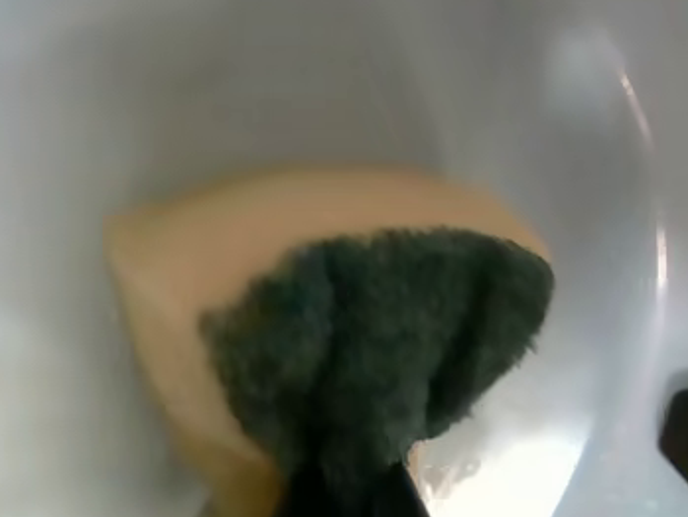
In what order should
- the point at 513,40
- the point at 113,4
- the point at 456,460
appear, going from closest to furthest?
the point at 113,4
the point at 513,40
the point at 456,460

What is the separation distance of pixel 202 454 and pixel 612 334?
91mm

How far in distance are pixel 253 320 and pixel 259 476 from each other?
0.02 meters

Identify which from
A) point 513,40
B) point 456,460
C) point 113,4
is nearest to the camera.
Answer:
point 113,4

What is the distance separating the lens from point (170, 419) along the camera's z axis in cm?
9.6

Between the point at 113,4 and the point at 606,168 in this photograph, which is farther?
the point at 606,168

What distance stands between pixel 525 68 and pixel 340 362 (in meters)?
0.06

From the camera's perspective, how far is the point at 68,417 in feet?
0.31

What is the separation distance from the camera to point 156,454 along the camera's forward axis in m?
0.10

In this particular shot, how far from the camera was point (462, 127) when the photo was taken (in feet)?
0.36

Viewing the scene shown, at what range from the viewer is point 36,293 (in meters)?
0.09

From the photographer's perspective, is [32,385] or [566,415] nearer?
[32,385]

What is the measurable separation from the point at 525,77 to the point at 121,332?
79 millimetres

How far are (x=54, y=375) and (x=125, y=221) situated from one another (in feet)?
0.08

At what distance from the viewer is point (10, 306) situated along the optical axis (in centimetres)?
8.8

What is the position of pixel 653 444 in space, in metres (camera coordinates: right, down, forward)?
(0.071, 0.042, 0.144)

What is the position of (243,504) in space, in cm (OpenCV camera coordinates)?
(-1.5, 3.7, 9.6)

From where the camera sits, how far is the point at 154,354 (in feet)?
0.30

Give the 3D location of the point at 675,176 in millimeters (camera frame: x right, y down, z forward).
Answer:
(71, -18, 135)

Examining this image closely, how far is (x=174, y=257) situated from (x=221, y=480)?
0.115 feet

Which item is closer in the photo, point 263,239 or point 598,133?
point 263,239

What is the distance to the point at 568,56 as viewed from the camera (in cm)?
11.6

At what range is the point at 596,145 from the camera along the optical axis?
0.412ft
